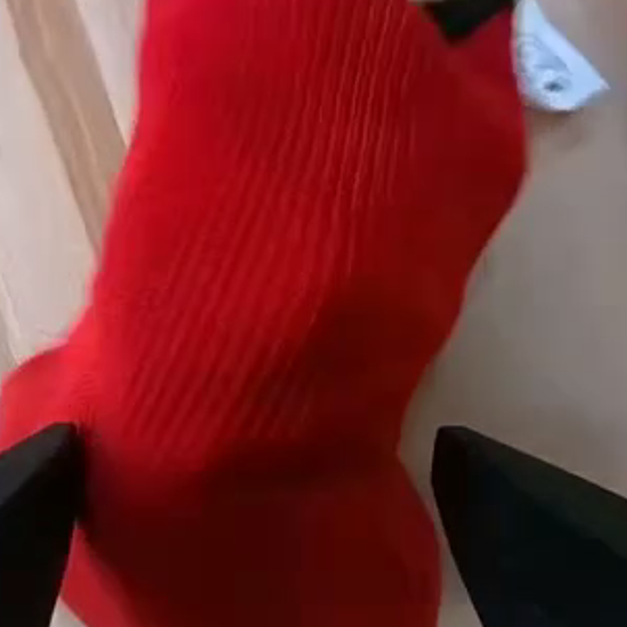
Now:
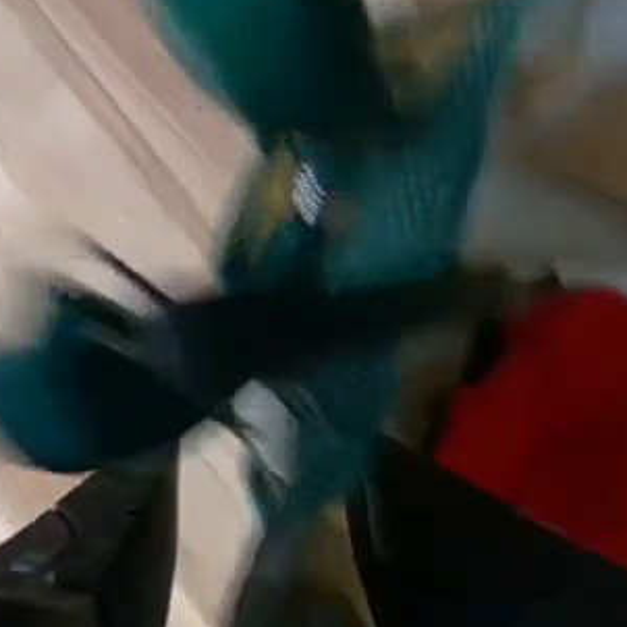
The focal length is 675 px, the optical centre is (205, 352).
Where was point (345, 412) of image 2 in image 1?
moved
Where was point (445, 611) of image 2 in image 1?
on the gripper
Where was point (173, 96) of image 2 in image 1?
out of view
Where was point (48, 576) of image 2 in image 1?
on the gripper
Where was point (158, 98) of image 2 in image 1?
out of view
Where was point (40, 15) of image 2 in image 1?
out of view
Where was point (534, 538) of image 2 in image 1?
on the gripper
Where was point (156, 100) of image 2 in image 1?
out of view
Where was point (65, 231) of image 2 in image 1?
out of view
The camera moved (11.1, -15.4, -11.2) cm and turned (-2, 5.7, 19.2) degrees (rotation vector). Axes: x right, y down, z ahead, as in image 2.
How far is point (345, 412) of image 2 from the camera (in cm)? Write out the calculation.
In image 1: it moved, so can't triangulate
Depth by eye ≈ 9.1 cm
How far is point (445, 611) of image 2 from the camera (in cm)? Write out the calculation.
In image 1: it moves with the camera, so can't triangulate
Depth by eye ≈ 7.4 cm
